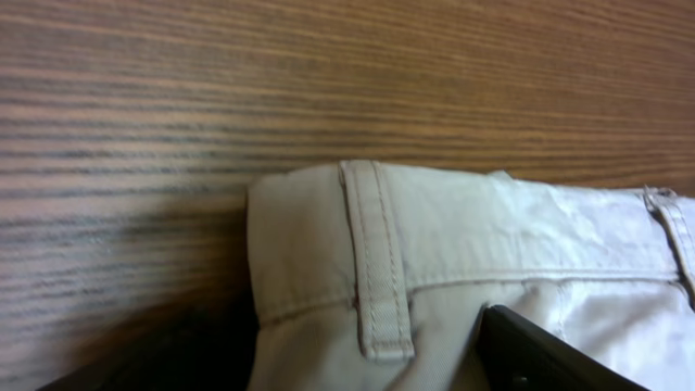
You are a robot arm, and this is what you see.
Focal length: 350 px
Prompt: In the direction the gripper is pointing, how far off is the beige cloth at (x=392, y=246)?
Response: Still 9 mm.

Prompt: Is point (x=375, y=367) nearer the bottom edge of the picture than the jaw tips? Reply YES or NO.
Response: YES.

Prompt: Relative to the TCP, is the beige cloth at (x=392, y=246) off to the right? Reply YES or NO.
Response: YES.

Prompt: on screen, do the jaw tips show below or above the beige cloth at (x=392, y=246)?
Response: The jaw tips appear below the beige cloth at (x=392, y=246) in the image.

